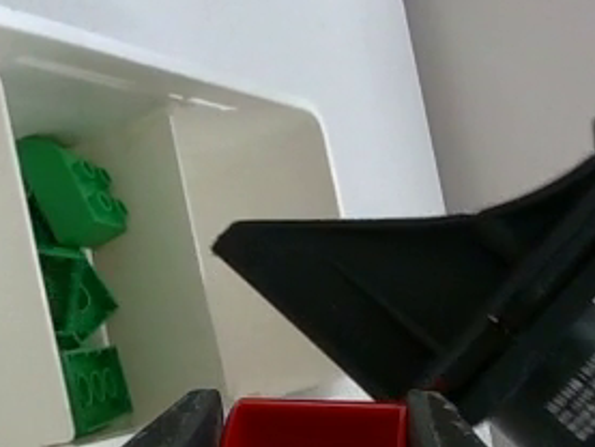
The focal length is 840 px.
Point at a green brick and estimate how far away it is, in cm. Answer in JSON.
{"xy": [69, 188], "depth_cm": 34.1}
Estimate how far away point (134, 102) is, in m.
0.338
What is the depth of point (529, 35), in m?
0.811
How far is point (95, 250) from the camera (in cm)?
37.6
